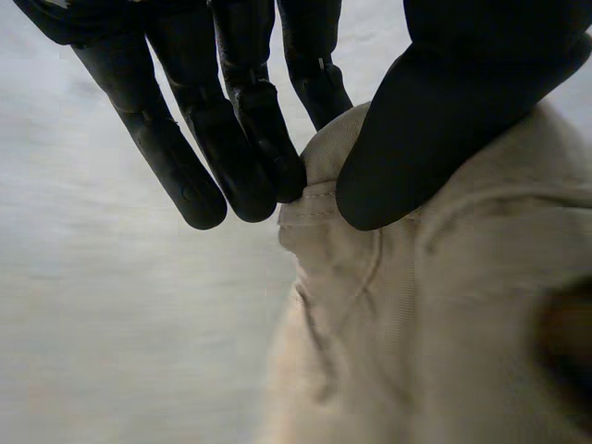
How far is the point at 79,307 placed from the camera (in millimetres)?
524

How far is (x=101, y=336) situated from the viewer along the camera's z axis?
509 mm

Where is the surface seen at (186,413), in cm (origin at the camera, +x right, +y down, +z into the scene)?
(-14.6, 24.8, 47.5)

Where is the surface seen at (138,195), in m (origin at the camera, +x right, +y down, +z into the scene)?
(-0.268, -0.050, 0.611)

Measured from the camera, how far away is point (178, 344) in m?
0.512

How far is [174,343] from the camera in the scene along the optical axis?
512 millimetres

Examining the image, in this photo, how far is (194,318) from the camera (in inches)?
20.82

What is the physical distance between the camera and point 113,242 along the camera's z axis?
22.51 inches

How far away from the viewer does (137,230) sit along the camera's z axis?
1.913 feet

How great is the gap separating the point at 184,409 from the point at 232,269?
0.661ft

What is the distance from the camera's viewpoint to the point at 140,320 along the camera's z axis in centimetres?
52.2

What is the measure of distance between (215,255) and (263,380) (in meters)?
0.200

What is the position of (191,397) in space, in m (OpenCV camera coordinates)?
(-0.142, 0.231, 0.484)

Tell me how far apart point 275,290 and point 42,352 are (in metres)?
0.332

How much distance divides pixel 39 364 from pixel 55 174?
315 mm

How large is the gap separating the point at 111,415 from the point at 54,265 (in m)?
0.240

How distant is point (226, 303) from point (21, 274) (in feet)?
1.017

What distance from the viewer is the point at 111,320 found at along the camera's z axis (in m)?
0.519
